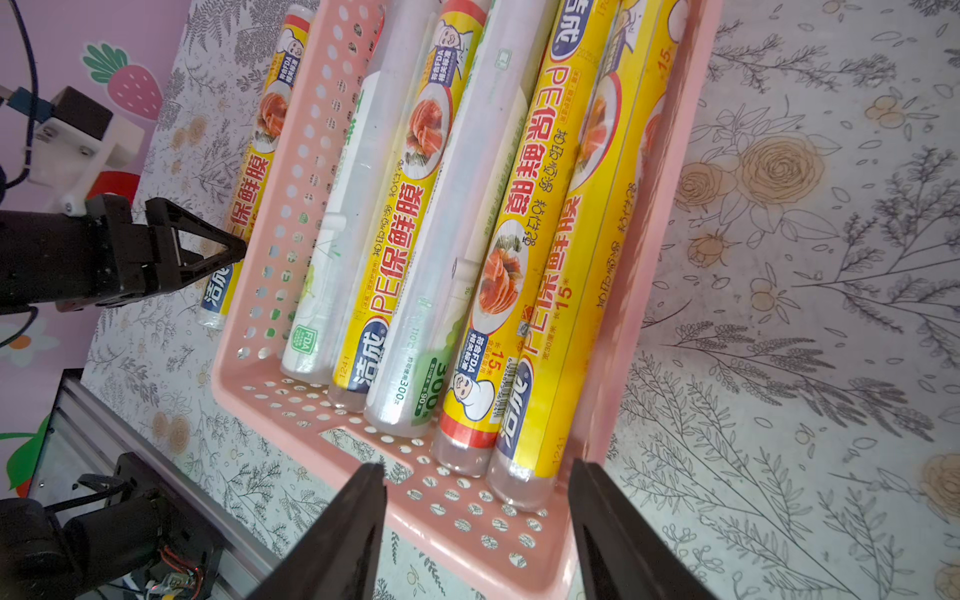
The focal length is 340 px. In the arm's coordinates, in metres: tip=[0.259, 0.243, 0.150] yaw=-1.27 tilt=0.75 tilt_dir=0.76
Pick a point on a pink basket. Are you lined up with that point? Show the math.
Pink basket: at (511, 553)
Going straight down, the gripper lands at: (546, 427)
Offset right in the picture ≈ -0.014 m
Offset up in the picture ≈ -0.051 m
Picture right, in the arm's axes = (cos(yaw), sin(yaw)) = (cos(-1.27), sin(-1.27)) = (0.296, -0.955)
Picture up, in the arm's axes = (-sin(yaw), cos(yaw)) = (0.955, 0.296)
Move = offset right × picture right + offset up × picture up = -0.014 × (0.296, -0.955) + (-0.051) × (0.955, 0.296) = (-0.053, -0.002) m
New position = tip + move = (0.259, 0.243) + (-0.053, -0.002) = (0.206, 0.241) m
Length of the move = √((-0.053)² + (-0.002)²) = 0.053 m
Lined up (within 0.02 m)? 0.053 ≥ 0.02, so no
